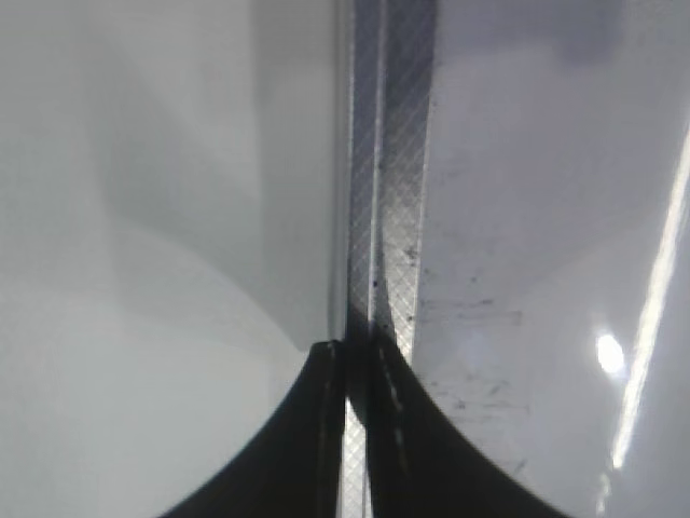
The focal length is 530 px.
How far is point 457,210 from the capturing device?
0.378 feet

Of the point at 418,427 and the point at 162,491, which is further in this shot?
the point at 162,491

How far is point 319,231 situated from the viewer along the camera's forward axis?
115 millimetres

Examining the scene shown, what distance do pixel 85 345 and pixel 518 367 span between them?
0.334ft

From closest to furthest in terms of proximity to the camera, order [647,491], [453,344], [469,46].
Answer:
1. [469,46]
2. [453,344]
3. [647,491]

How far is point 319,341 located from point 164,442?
45 mm

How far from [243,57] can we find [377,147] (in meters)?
0.031

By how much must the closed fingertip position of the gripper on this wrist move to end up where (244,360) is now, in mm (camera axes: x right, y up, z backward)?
(-26, 4, -4)

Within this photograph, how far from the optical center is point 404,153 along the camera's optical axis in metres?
0.109

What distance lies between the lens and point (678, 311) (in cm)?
13.6

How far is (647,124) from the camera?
0.377ft

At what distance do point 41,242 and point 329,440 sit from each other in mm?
70

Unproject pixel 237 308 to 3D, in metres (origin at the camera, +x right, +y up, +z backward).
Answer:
(-0.024, -0.015, -0.119)

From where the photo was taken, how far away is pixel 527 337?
13.1 centimetres

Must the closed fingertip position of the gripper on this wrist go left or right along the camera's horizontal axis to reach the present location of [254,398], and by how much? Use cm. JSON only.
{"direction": "left", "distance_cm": 2.4}

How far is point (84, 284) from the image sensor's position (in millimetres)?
111

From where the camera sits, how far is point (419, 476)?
0.227ft

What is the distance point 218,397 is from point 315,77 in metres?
0.077

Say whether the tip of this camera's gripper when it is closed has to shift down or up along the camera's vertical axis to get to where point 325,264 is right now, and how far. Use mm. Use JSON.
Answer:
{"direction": "up", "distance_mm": 26}

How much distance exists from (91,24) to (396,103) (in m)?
0.057

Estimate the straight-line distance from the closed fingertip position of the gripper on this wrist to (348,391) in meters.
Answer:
0.008

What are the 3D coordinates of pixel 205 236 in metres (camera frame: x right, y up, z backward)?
(-0.029, 0.001, -0.112)

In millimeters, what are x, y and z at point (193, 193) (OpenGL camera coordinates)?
(-31, 10, -108)

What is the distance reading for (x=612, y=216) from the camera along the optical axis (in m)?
0.122

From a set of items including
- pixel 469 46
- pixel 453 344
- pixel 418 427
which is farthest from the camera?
pixel 453 344

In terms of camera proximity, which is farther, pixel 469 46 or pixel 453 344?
pixel 453 344
